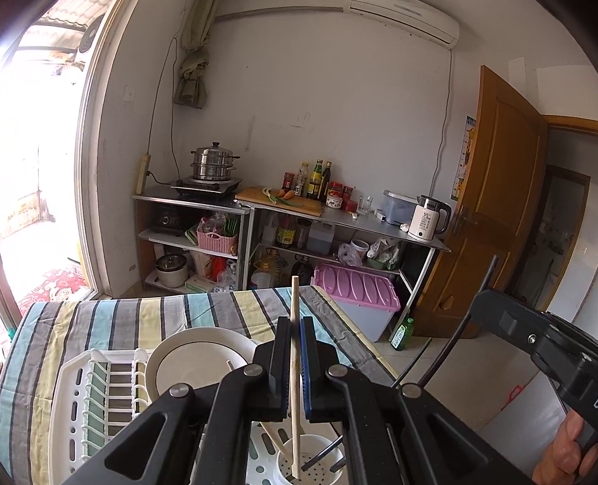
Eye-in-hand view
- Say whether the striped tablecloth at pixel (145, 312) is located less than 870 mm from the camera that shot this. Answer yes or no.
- Yes.
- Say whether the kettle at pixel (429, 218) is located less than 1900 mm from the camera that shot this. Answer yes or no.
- Yes.
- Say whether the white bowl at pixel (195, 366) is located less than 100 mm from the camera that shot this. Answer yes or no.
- No.
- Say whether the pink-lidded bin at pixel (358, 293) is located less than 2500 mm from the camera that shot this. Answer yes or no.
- Yes.
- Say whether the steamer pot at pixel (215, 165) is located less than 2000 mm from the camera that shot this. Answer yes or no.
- Yes.
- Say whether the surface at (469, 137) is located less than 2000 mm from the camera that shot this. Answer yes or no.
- Yes.
